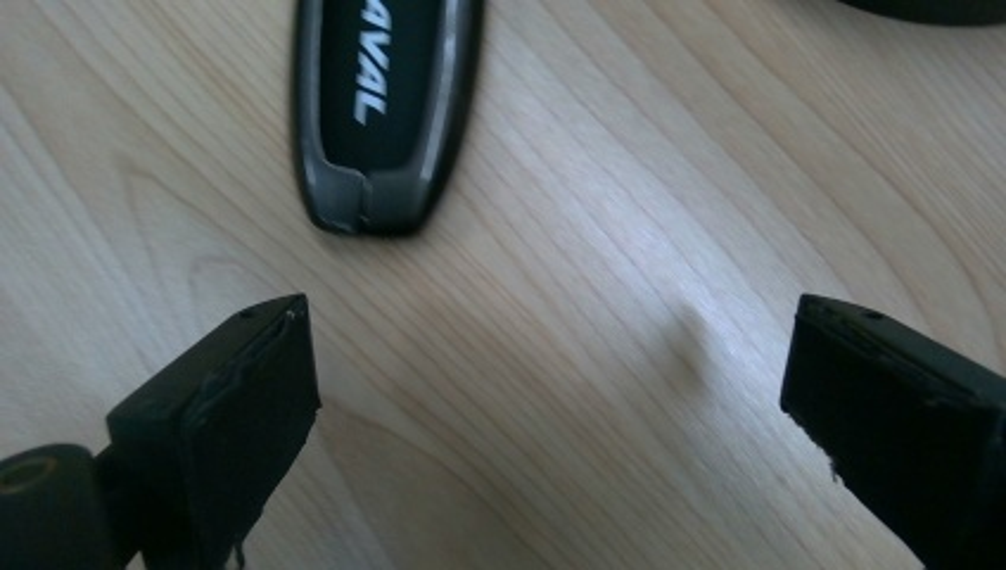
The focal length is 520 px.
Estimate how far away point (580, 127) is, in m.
0.123
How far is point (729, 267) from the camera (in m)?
0.121
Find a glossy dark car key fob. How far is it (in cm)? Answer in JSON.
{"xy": [385, 51], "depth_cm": 10.9}
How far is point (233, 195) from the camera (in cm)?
12.3
